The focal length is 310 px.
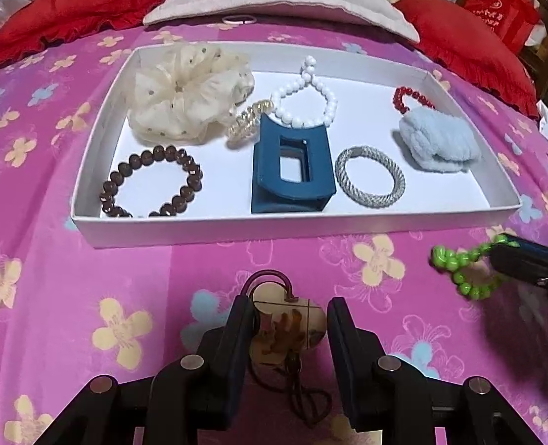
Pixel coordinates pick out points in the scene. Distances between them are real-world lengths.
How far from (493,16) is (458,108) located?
3.601ft

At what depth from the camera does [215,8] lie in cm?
34.5

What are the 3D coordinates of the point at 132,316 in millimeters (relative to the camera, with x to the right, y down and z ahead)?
(-77, 50, 147)

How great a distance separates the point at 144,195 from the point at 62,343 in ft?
0.35

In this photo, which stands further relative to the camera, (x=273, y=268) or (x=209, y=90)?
(x=209, y=90)

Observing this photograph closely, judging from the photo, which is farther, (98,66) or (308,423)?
(98,66)

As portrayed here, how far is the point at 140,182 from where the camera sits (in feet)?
0.64

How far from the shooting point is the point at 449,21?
0.42m

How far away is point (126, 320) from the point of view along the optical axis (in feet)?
0.48

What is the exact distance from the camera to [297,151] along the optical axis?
0.753 ft

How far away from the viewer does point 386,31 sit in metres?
0.44

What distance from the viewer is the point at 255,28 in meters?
0.37

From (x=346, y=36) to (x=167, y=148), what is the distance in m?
0.37

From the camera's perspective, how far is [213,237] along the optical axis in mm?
173

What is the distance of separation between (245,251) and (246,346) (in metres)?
0.09

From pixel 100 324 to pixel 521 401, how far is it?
0.937ft

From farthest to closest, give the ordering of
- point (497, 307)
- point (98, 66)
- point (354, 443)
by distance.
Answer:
point (98, 66), point (497, 307), point (354, 443)

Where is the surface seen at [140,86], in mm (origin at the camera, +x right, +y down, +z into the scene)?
(-103, -105, 203)

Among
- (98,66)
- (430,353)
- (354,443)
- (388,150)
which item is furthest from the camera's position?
(98,66)

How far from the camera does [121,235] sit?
0.512ft

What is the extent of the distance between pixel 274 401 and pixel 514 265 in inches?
6.05

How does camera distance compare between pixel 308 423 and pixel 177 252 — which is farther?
pixel 177 252

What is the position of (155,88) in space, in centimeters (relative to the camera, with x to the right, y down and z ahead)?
(-9.1, -10.3, 20.6)
